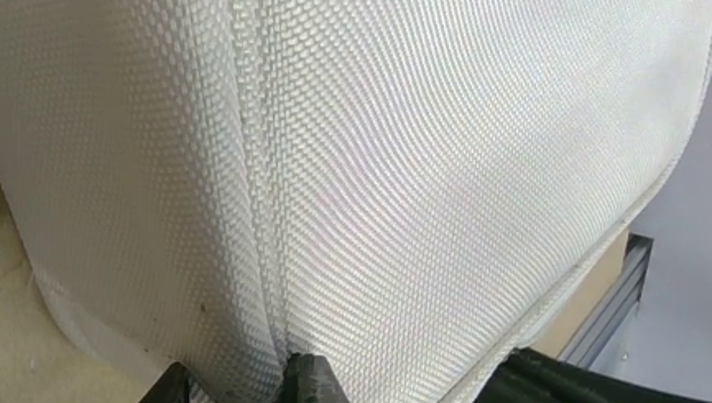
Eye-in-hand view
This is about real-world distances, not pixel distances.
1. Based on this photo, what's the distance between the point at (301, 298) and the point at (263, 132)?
1.3 in.
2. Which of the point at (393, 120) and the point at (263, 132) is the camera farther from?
The point at (393, 120).
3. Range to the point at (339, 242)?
5.3 in.
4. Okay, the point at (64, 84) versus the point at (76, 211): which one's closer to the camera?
The point at (64, 84).
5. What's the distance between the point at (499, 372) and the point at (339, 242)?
4.5 in.
